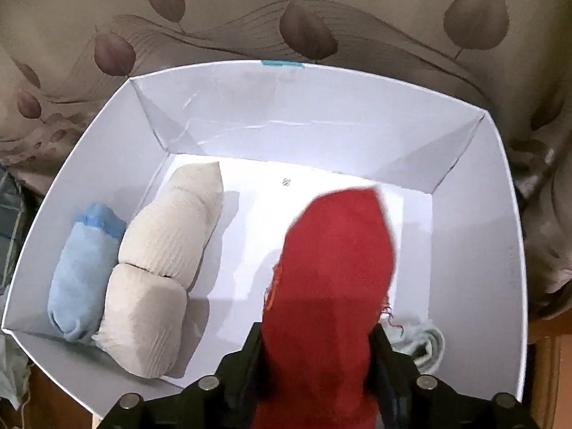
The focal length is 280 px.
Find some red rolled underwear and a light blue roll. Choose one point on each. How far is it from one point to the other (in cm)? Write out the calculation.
Red rolled underwear: pixel (336, 278), depth ≈ 10.1 cm
Light blue roll: pixel (85, 269), depth ≈ 14.9 cm
Gap across the image ≈ 17.6 cm
Depth gap = 14.9 - 10.1 = 4.8 cm
Total distance = √(gap across the image² + depth gap²) = √(17.6² + 4.8²) = 18.2 cm
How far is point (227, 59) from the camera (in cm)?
23.7
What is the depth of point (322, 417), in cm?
9.0
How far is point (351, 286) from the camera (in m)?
0.101
